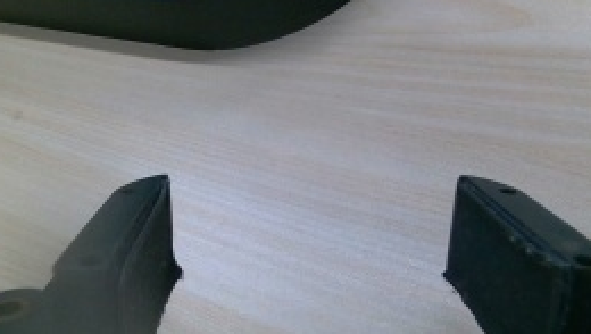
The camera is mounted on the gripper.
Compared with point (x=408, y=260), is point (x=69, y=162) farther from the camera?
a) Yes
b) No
a)
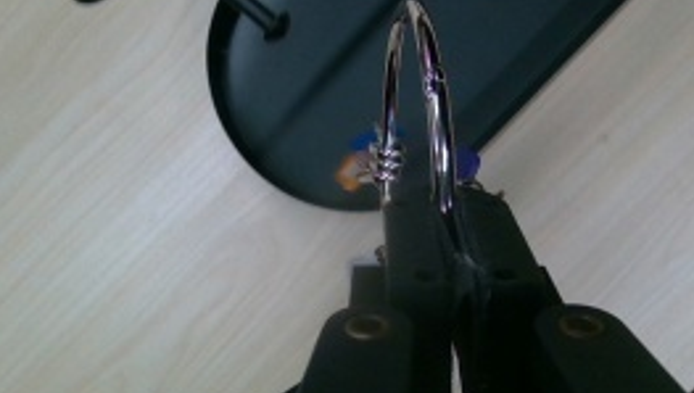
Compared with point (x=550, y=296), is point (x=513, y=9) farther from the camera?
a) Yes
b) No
a)
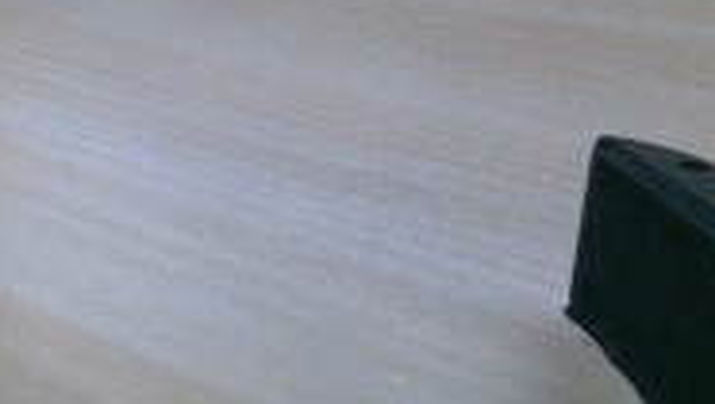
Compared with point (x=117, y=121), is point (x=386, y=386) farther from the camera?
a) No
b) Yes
a)
